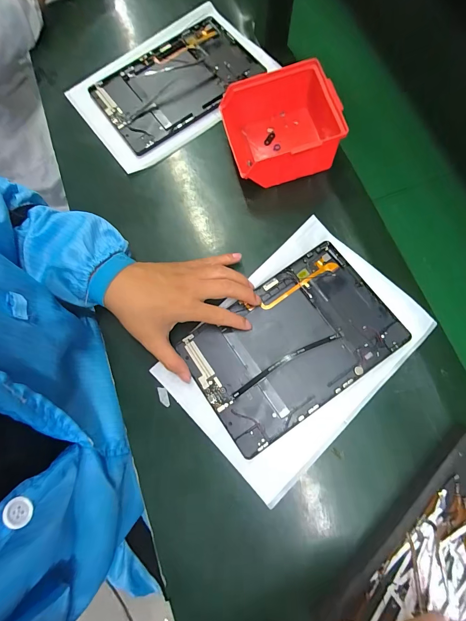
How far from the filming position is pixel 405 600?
0.931 ft

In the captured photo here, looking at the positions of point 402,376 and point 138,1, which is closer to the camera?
point 402,376

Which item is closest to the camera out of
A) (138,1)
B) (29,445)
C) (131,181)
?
(29,445)

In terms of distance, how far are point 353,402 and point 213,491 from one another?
0.185m

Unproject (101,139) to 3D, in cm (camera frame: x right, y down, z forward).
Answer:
(-19.4, -25.3, 44.4)

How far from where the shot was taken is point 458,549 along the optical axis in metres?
0.288

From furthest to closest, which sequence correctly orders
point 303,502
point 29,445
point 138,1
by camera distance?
point 138,1, point 303,502, point 29,445

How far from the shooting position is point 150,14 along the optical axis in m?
0.568

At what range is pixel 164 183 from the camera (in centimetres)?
42.1

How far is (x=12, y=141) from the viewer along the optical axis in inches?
23.93

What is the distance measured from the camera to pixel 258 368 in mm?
351

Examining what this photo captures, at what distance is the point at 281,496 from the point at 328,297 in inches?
9.07

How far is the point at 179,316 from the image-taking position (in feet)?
1.071

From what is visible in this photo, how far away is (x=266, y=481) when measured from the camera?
1.060 feet

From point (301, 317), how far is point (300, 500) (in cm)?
20.0

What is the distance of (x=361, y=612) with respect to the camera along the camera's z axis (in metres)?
0.285

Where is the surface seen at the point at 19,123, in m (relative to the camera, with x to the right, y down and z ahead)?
(-0.427, -0.373, 0.600)

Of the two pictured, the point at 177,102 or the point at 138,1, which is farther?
the point at 138,1

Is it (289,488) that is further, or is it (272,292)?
(272,292)

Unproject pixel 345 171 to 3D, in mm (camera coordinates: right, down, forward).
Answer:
(155, -192, 414)

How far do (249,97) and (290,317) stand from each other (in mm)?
293

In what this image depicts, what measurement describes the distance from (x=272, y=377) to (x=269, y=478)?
10.7cm

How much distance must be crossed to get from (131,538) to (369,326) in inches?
17.78
